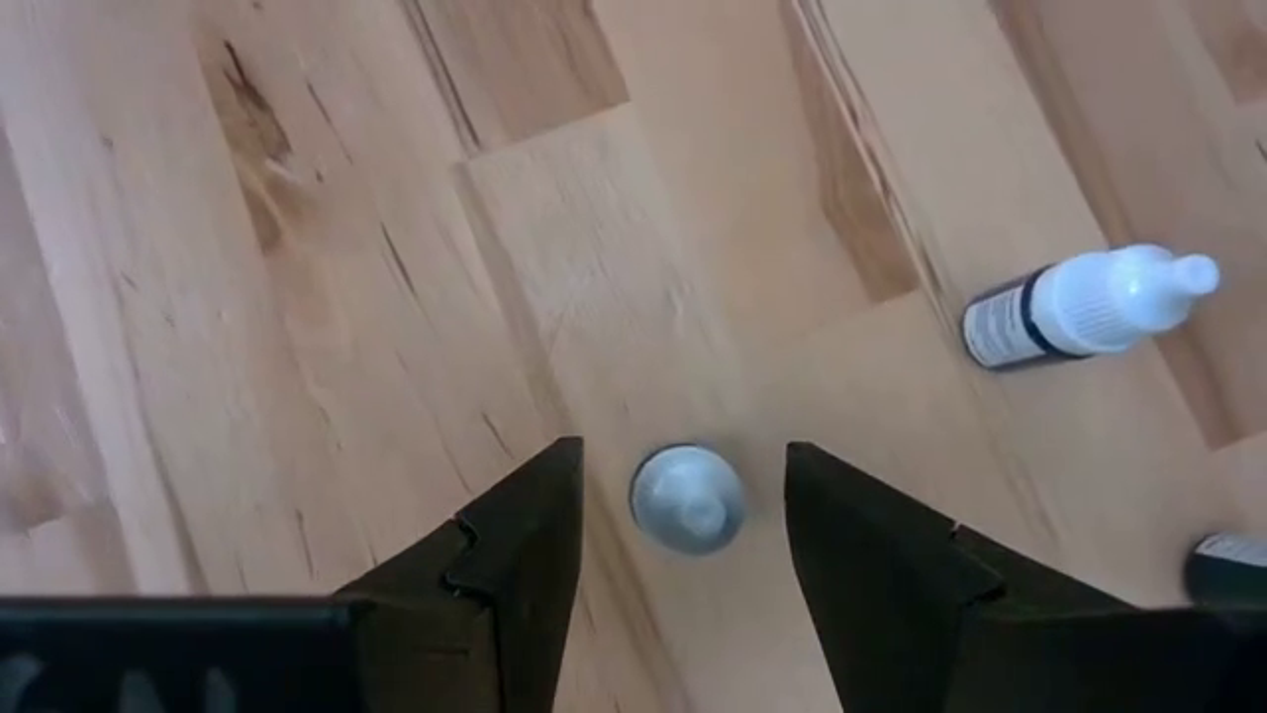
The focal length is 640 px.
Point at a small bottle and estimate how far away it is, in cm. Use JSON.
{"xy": [1111, 298], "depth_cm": 10.2}
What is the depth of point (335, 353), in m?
0.137
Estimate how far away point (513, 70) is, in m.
0.146
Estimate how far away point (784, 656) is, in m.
0.130
